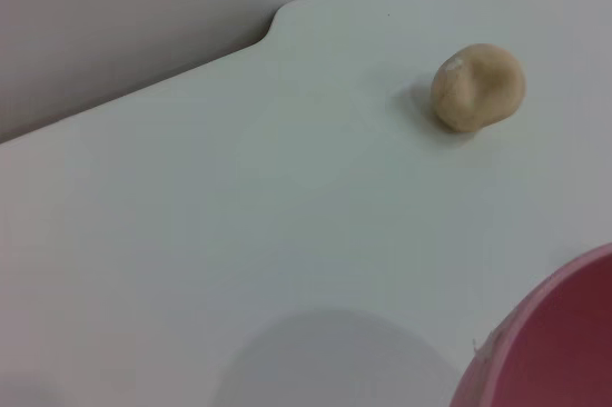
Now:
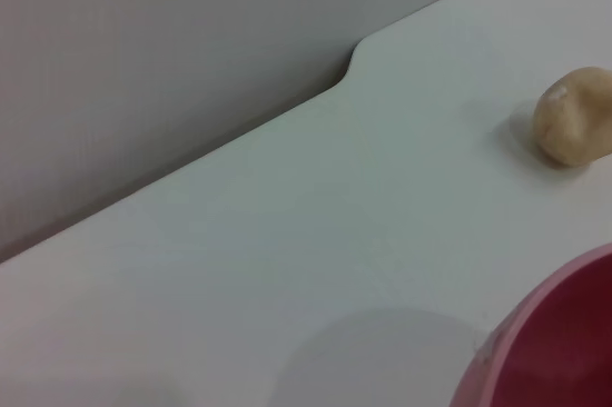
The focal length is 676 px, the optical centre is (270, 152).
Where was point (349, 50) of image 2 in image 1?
[271, 13]
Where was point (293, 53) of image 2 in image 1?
[217, 8]
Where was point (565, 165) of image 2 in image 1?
[457, 130]
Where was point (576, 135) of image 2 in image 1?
[467, 102]
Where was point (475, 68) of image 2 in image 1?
[384, 41]
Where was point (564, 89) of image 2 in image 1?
[460, 61]
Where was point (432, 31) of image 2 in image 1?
[347, 5]
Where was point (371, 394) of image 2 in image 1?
[272, 312]
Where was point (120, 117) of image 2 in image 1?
[46, 46]
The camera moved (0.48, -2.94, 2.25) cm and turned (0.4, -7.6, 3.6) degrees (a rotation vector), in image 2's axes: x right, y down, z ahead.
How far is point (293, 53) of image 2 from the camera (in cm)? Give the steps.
Same point in image 1: (217, 8)
Lens distortion: small
With the camera's turn undone = (217, 8) rotated by (-0.4, 7.6, -3.6) degrees = (298, 14)
Parallax in y = 14 - 53 = -39 px
Pixels from centre = 14 - 152 = -138 px
Depth = (focal length * move down - pixels from centre * move ahead) / parallax = (676 * (-2.94) - (-138) * 2.25) / (-39) = (-1987.44 - (-310.5)) / (-39) = -1676.94 / (-39) = 43.0 cm
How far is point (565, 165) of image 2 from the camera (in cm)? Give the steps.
Same point in image 1: (457, 130)
Lens distortion: small
With the camera's turn undone = (457, 130) rotated by (-0.4, 7.6, -3.6) degrees = (556, 119)
Parallax in y = 119 - 165 = -46 px
Pixels from centre = 119 - 152 = -33 px
Depth = (focal length * move down - pixels from centre * move ahead) / parallax = (676 * (-2.94) - (-33) * 2.25) / (-46) = (-1987.44 - (-74.25)) / (-46) = -1913.19 / (-46) = 41.6 cm
